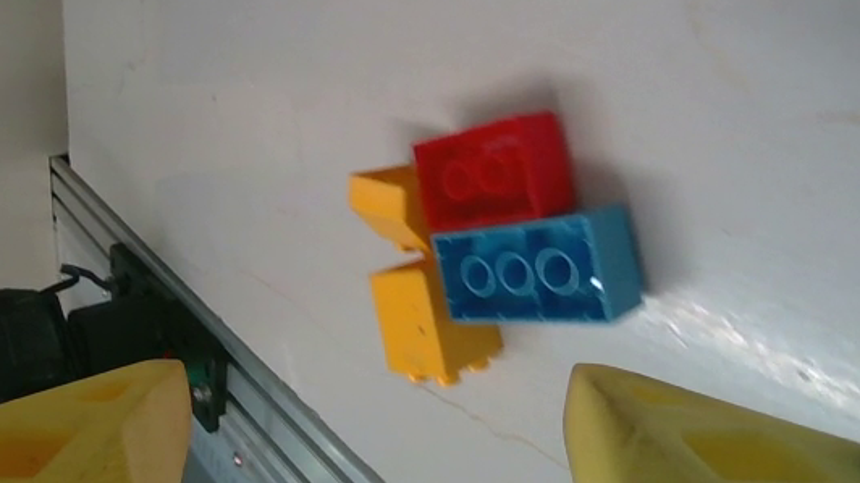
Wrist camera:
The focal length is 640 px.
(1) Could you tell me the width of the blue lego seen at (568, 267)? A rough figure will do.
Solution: Probably around 3 centimeters.
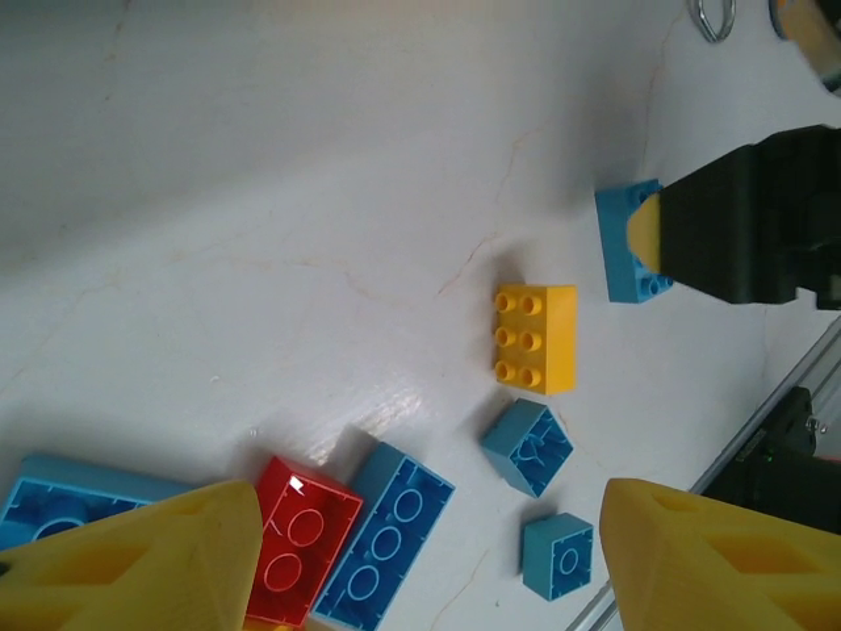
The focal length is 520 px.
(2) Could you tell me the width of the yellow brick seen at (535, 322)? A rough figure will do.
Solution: Probably around 4 centimeters.
